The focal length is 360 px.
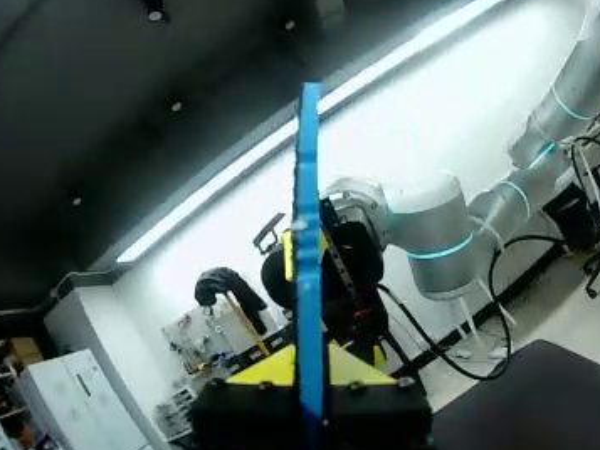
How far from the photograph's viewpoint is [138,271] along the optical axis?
3.609 metres

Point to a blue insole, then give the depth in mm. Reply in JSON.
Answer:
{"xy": [310, 329], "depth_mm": 91}

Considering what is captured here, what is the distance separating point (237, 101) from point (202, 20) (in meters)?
0.935

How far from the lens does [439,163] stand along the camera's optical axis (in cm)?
301.9

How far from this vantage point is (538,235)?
9.465 feet

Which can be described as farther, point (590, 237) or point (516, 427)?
point (590, 237)

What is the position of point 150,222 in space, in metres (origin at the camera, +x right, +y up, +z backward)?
(-1.420, 0.022, -3.156)

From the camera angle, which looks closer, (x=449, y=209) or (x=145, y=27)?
(x=449, y=209)

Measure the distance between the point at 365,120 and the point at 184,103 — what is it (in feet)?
5.920

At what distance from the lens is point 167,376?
3.397 m

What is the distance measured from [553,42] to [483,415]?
4.066m

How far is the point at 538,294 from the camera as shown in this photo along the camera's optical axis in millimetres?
2530

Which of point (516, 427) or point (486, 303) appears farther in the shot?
point (486, 303)

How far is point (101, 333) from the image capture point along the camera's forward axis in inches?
117.44

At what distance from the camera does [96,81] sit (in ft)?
7.714

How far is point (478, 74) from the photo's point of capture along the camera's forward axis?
2.998m

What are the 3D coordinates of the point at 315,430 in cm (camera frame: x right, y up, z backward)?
(0.4, -5.2, -7.9)

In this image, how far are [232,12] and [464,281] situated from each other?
302.1 centimetres
